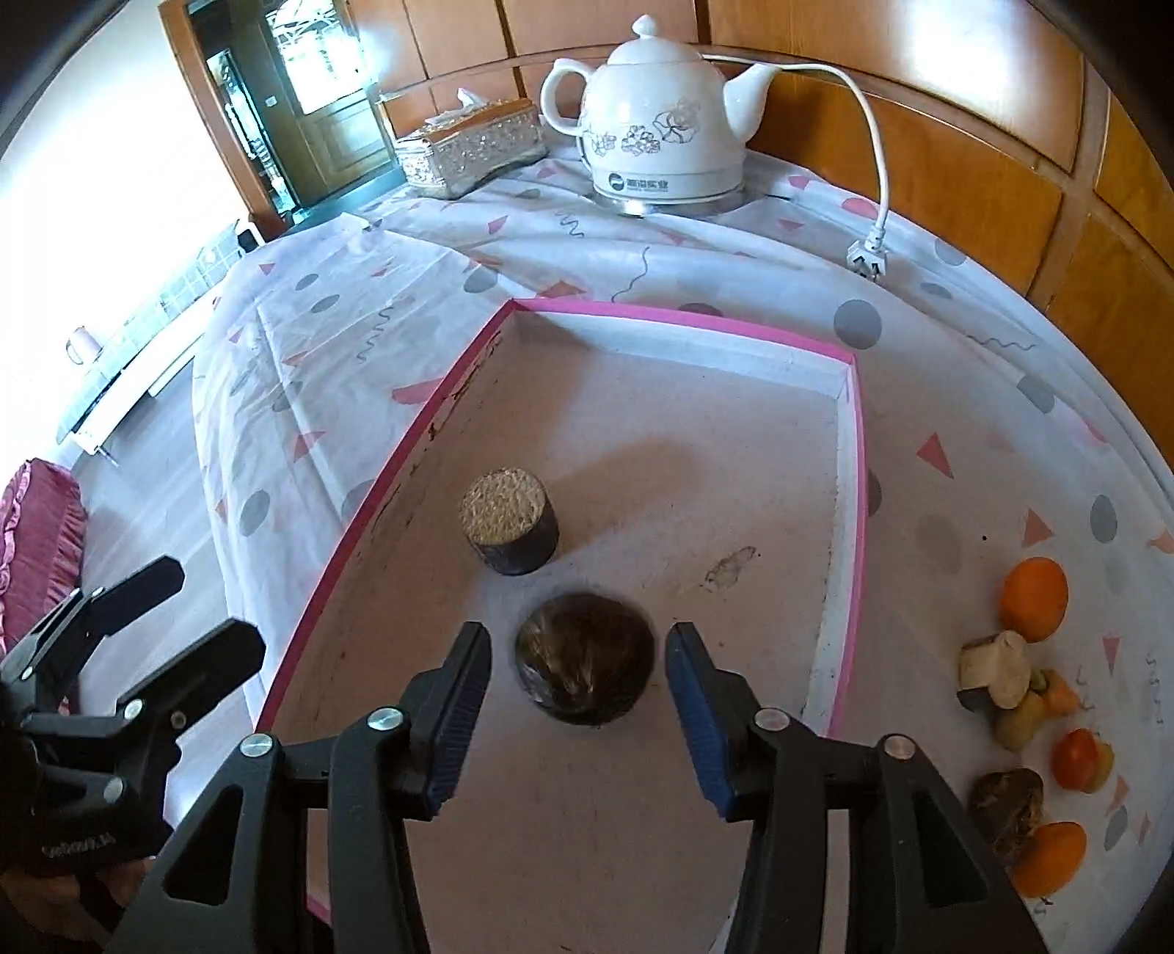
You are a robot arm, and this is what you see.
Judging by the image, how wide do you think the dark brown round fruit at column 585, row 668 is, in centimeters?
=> 5 centimeters.
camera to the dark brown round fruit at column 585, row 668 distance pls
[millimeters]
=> 131 millimeters.
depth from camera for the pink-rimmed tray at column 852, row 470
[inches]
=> 6 inches.
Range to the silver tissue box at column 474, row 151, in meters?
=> 0.42 meters.
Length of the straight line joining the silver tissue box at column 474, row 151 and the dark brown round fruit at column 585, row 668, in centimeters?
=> 58 centimeters.
